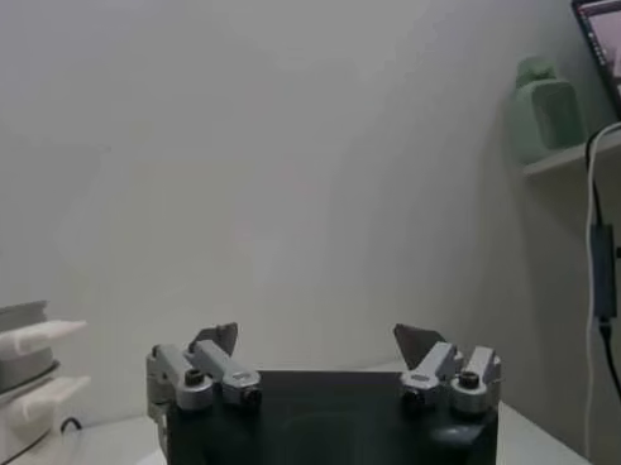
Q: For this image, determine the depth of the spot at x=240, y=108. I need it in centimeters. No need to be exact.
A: 71 cm
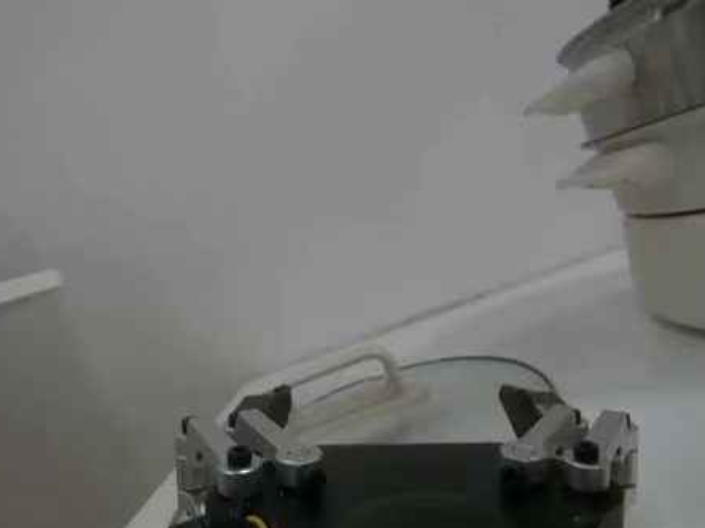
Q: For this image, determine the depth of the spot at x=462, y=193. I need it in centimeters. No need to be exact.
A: 69 cm
